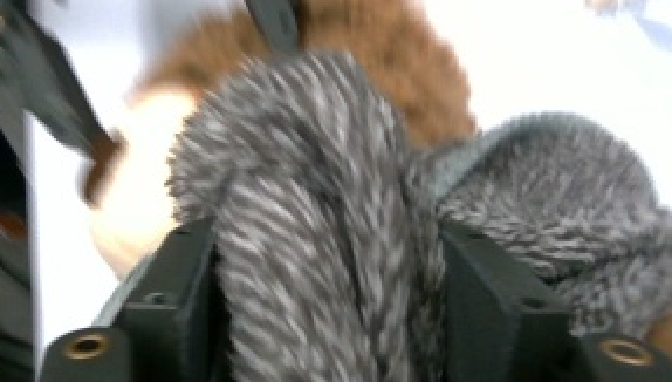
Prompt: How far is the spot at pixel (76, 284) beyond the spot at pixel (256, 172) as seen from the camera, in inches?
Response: 5 inches

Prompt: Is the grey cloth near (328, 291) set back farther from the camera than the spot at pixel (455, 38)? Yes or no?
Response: no

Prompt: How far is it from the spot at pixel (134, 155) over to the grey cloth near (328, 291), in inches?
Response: 3 inches

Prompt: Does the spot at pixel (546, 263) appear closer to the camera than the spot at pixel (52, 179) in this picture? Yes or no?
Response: yes

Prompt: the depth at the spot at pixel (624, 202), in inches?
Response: 4 inches

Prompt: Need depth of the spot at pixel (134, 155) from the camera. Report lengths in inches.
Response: 5 inches

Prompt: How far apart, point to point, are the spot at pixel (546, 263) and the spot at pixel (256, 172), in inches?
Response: 2 inches

